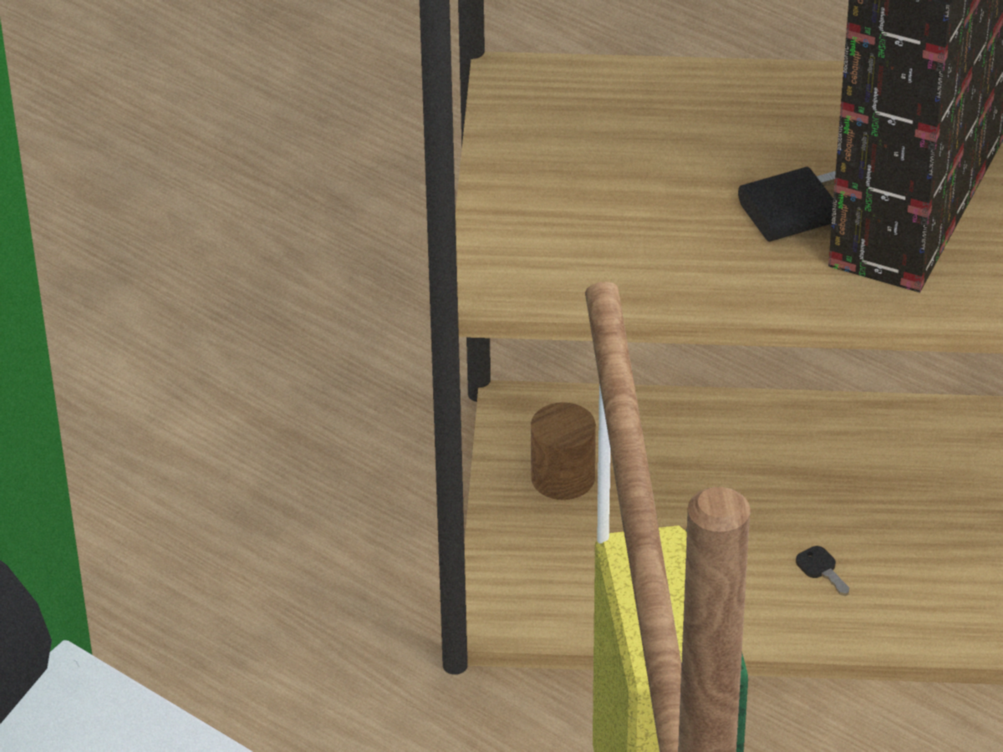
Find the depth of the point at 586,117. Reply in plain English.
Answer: In this image, the depth of the point at 586,117 is roughly 2.06 m.
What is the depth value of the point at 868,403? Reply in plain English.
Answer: Relative to the camera, the point at 868,403 sits at a depth of 2.28 m.
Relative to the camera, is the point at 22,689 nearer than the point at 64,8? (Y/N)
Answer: Y
